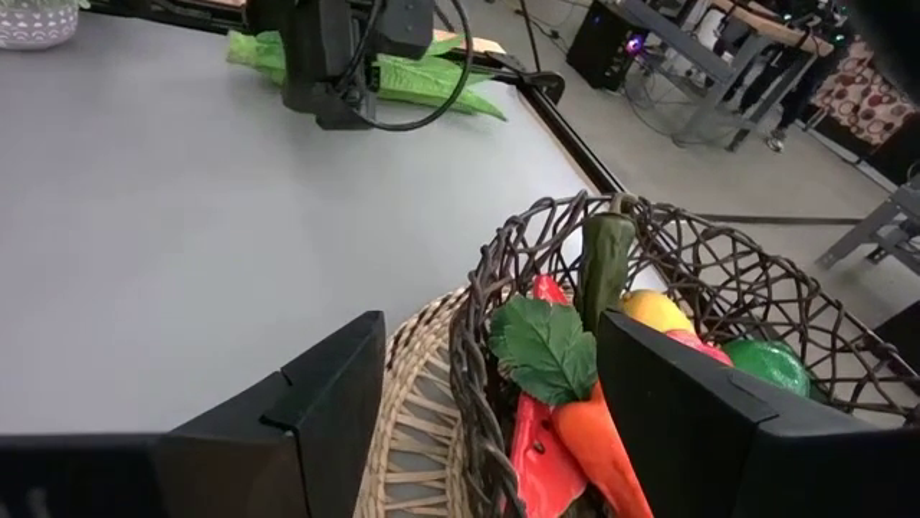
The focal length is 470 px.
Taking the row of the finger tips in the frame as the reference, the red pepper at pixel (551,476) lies below it.
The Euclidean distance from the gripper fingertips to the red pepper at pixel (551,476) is 148mm.
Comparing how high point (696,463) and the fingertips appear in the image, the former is lower.
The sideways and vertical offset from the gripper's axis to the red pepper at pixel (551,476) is 34mm to the right and 122mm down.
